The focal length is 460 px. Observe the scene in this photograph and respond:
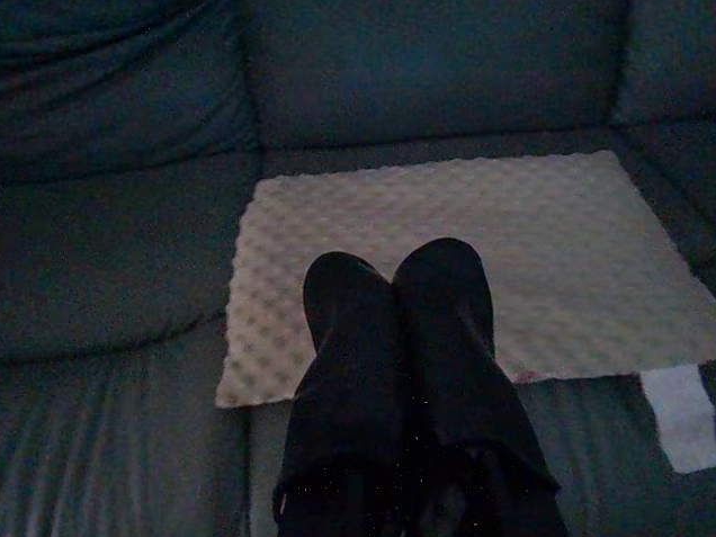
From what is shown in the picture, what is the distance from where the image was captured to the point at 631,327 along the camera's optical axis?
1.197ft

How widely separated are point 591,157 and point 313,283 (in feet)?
1.66

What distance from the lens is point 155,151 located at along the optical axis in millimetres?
606

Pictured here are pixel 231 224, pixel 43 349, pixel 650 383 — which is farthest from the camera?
pixel 231 224

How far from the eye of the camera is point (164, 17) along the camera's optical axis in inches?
21.61

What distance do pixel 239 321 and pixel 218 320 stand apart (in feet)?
0.25

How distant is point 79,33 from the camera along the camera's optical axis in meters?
0.52

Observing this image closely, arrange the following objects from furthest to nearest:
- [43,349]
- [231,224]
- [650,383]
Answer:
[231,224] → [43,349] → [650,383]

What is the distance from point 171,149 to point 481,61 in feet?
1.41

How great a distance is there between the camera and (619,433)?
0.36m

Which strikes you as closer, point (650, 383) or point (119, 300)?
point (650, 383)

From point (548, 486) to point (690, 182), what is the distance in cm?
65.0

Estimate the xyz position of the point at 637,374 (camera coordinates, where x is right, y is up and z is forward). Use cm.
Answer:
(22.0, -8.3, 35.5)

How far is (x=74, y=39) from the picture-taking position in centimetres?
52.1

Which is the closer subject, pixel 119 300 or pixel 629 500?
pixel 629 500

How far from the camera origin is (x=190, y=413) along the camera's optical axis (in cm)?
38.9

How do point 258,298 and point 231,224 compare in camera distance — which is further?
point 231,224

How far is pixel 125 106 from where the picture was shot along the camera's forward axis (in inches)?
22.52

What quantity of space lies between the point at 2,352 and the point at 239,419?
0.842 ft

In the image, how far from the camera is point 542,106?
2.098 feet

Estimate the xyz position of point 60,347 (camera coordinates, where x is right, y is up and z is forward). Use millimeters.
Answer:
(-293, -78, 449)

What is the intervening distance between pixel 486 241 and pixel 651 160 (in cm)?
34.0

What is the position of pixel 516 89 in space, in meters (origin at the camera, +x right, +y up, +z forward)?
(0.218, 0.246, 0.623)
